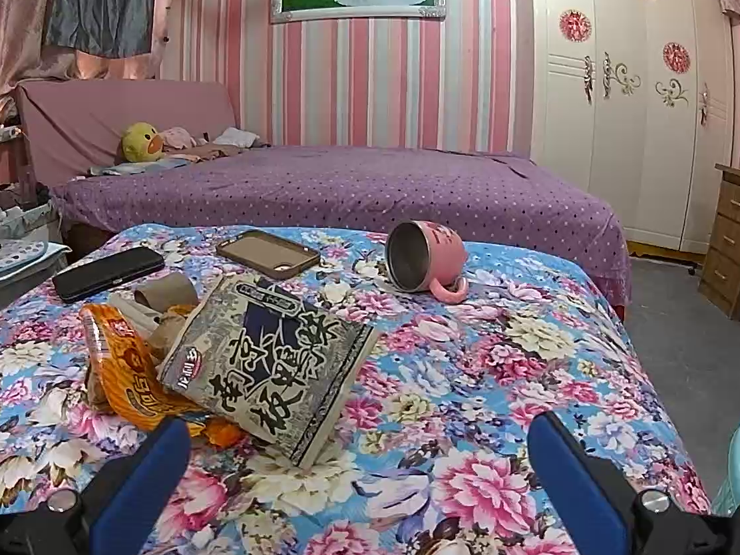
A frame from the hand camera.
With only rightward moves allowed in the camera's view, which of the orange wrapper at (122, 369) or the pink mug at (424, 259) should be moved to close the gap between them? The orange wrapper
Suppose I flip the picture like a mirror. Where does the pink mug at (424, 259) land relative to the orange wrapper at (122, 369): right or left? Left
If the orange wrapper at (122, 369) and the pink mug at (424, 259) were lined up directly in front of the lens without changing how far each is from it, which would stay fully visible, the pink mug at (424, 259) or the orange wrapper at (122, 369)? The orange wrapper
